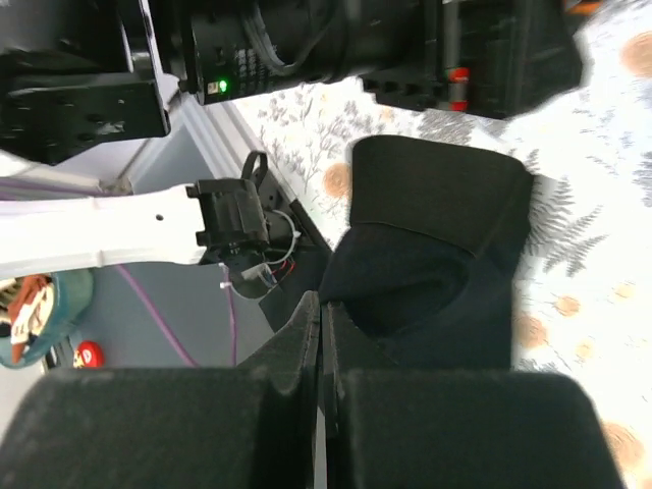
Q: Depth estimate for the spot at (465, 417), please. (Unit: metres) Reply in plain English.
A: The z-distance from the camera to the spot at (465, 417) is 0.032 m.
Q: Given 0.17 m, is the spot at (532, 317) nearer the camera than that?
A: No
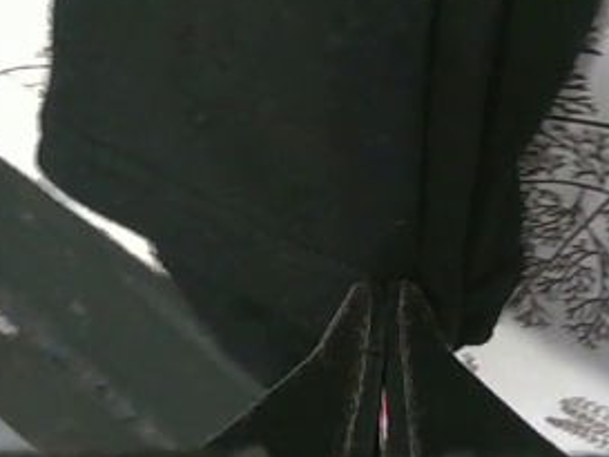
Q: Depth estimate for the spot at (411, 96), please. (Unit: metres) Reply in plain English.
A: The z-distance from the camera to the spot at (411, 96) is 0.143 m.
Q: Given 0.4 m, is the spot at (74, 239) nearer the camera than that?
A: Yes
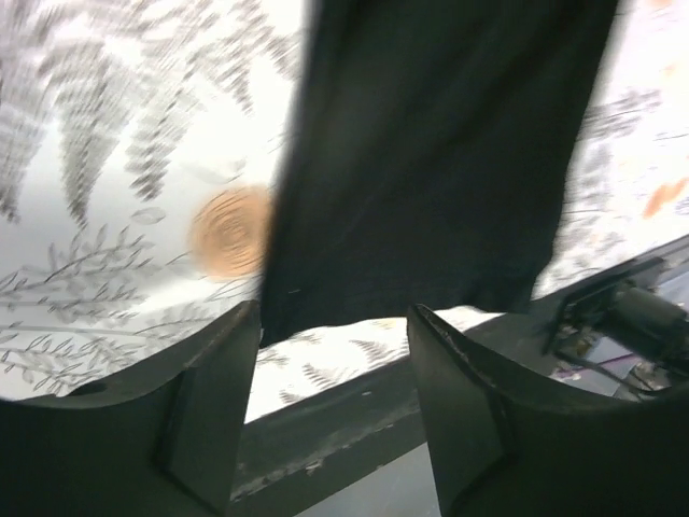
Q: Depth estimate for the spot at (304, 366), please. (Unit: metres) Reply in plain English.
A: The z-distance from the camera to the spot at (304, 366) is 0.230 m.
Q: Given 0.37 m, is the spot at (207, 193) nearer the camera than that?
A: Yes
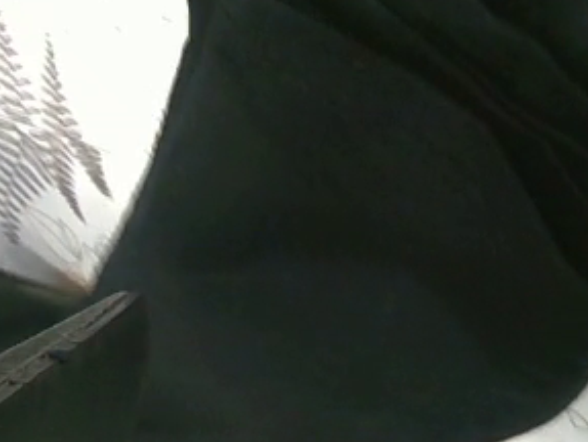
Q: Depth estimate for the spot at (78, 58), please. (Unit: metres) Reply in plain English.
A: The z-distance from the camera to the spot at (78, 58) is 0.209 m.
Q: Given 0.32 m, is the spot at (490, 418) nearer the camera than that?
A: Yes
